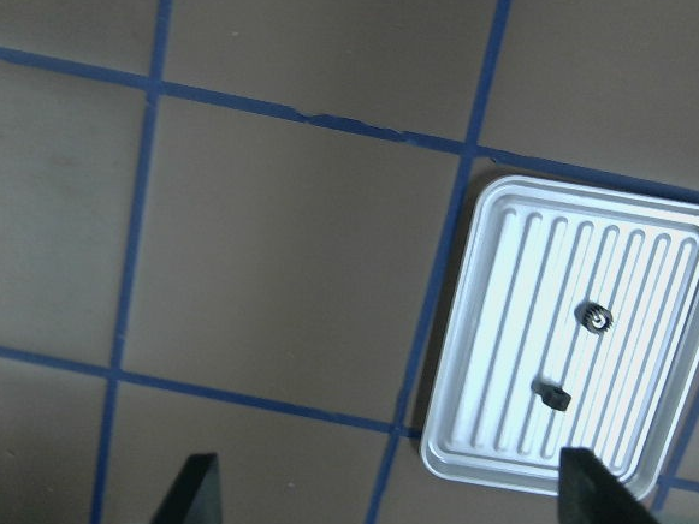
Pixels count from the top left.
* **silvery tray pixel:** column 486, row 373
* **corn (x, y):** corn not visible
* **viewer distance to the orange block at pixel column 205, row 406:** not in the image
* **Distance (pixel column 436, row 389, the small bearing gear at pixel column 597, row 317):** 0.139 m
